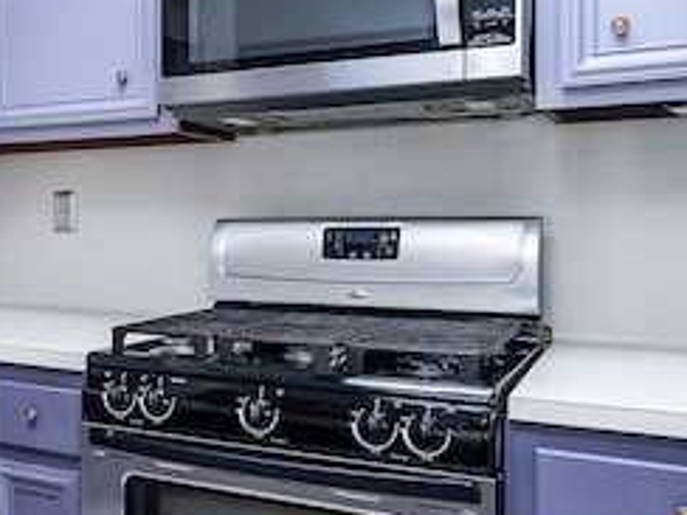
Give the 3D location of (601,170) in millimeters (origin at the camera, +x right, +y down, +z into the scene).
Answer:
(523, -186, 1943)

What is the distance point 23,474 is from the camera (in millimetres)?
1732

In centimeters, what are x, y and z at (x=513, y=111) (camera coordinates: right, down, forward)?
(34, -31, 190)

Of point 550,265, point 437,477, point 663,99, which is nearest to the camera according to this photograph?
point 437,477

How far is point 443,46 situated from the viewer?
1641mm

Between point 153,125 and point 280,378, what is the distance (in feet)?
2.67

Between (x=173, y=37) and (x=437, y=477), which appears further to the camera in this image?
(x=173, y=37)

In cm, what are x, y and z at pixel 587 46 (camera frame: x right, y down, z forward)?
(43, -38, 166)

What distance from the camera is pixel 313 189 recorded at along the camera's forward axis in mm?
2136

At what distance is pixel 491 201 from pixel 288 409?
2.61 feet

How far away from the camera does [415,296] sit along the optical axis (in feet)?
6.42

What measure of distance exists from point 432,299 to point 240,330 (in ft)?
1.48

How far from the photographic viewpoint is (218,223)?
2.15 m

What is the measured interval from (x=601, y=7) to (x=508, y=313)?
628mm

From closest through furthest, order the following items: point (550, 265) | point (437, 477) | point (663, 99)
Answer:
point (437, 477) → point (663, 99) → point (550, 265)

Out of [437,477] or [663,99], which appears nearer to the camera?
[437,477]

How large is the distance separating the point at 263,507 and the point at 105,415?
0.34m

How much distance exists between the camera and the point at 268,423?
144cm

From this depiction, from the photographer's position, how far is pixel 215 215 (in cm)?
223

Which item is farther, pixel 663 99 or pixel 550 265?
pixel 550 265

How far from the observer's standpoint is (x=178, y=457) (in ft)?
4.96

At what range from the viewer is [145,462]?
5.06 feet

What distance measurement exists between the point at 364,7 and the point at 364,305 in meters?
0.66
